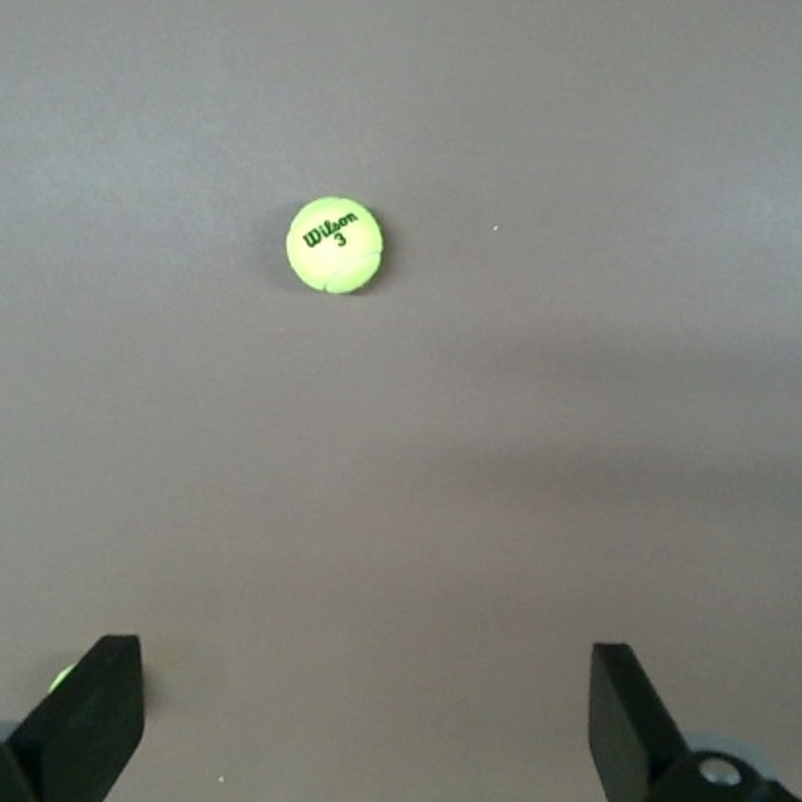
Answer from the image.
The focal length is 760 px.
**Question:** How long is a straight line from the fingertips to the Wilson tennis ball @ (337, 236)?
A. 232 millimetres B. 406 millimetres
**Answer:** B

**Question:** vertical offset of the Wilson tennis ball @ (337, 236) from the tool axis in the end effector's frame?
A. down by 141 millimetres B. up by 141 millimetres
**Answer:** B

